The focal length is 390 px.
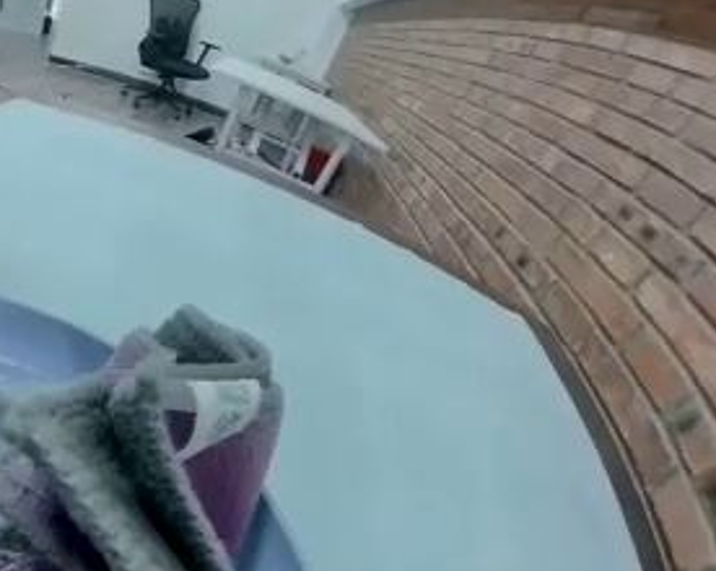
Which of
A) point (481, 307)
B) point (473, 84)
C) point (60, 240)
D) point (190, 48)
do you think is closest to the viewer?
point (60, 240)

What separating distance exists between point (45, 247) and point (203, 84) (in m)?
3.639

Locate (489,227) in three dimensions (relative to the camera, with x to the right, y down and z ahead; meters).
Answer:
(0.279, -0.126, 0.900)

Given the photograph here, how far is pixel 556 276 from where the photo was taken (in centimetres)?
69.8

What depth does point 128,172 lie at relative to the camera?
28.5 cm

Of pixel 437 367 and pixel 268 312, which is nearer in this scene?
pixel 268 312

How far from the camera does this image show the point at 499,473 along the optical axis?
0.253 meters

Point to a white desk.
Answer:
(289, 110)

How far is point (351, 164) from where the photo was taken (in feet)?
6.068

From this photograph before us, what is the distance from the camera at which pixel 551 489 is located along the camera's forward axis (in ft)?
0.929

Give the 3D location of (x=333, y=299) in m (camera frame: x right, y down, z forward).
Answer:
(-0.018, 0.010, 0.295)

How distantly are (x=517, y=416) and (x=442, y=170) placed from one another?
3.082 feet

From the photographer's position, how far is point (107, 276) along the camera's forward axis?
18.2cm

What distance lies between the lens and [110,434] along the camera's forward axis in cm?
6.1

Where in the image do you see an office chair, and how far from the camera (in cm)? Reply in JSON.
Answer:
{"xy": [177, 32], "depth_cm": 270.8}

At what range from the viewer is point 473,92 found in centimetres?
117.4

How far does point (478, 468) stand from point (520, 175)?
77.0cm

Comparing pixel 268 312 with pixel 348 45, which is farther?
pixel 348 45

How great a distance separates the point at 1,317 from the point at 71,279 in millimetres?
83
